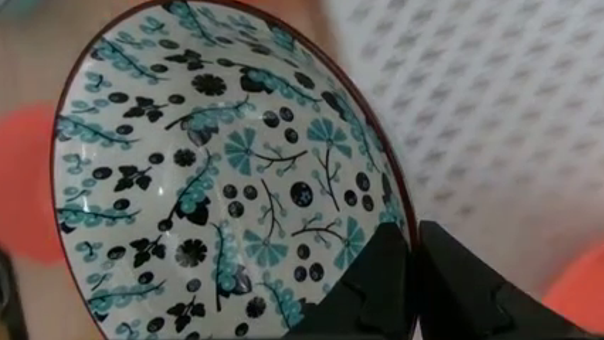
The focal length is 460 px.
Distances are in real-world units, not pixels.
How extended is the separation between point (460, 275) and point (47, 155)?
1.375 feet

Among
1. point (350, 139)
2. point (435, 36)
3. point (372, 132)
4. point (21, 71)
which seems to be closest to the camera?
point (372, 132)

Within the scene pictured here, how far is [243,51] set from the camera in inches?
5.15

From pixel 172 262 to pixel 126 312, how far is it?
20 mm

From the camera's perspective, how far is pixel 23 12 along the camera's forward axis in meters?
0.426

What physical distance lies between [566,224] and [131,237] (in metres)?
0.156

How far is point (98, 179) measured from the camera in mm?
156

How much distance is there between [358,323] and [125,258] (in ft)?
0.391

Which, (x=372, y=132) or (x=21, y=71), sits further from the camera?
(x=21, y=71)

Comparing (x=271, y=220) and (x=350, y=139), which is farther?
(x=271, y=220)

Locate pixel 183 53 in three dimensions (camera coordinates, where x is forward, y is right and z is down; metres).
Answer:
(0.135, -0.033, -0.033)

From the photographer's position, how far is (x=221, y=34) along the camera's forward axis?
12.6 cm

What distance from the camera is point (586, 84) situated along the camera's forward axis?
15.9cm

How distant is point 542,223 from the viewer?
167mm

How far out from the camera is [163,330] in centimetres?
16.1

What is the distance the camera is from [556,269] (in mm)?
166

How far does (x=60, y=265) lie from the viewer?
1.416 ft

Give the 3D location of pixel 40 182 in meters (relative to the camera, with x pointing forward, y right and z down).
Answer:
(0.422, -0.218, 0.010)

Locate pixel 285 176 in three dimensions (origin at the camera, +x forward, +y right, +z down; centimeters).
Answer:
(14.8, -0.5, 0.2)

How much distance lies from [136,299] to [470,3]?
160mm

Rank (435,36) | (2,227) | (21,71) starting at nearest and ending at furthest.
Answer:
(435,36), (2,227), (21,71)

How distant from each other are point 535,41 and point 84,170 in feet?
0.534

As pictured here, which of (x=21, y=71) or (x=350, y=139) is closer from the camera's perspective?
(x=350, y=139)
